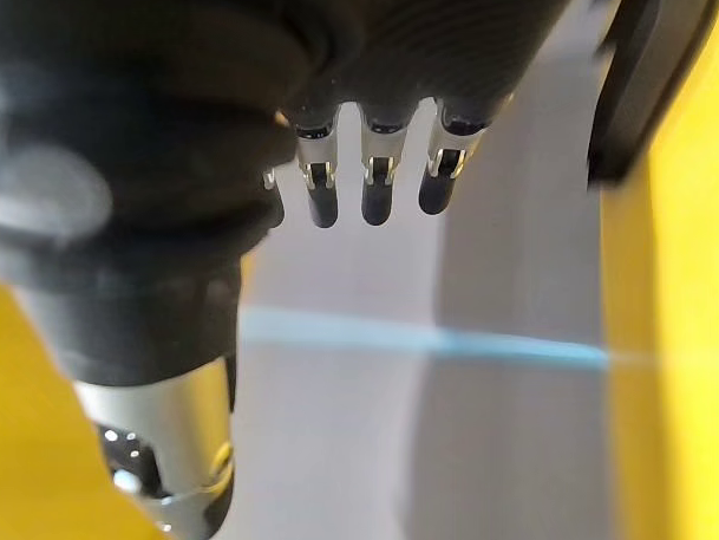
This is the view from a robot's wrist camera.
Between pixel 269,13 and pixel 70,372, the nearer to the camera turns out to be pixel 269,13.
Seen from the camera, pixel 243,148 lies at a depth of 66 millimeters.
As the crow flies, pixel 40,207 to pixel 243,148 is 33 millimeters.
Pixel 40,207 is at a depth of 54 millimeters.
Looking at pixel 432,1 and pixel 18,265, the camera sits closer to pixel 18,265.
The distance of pixel 98,188 from pixel 18,265 is about 30 millimeters.
Taking depth into account, pixel 269,13 and pixel 70,372 are 102 millimeters apart.
From where the picture was taken, pixel 98,188 is about 54 millimeters away.
